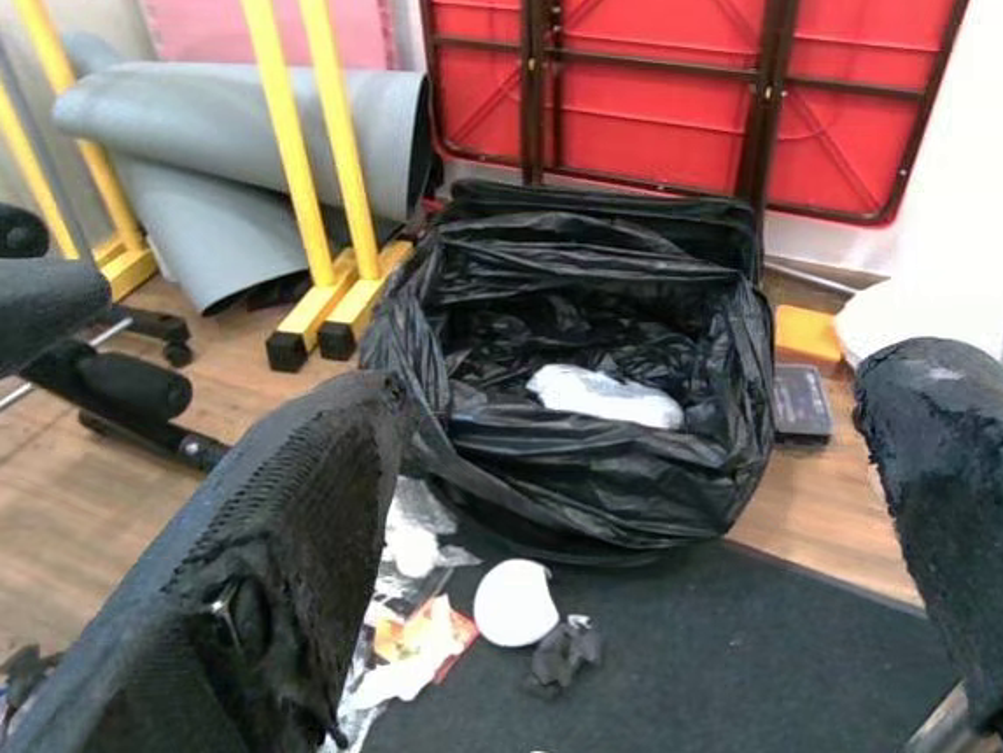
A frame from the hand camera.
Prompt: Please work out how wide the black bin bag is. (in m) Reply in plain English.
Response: Maybe 0.490 metres.

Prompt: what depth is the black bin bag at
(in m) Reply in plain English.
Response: Around 0.962 metres.

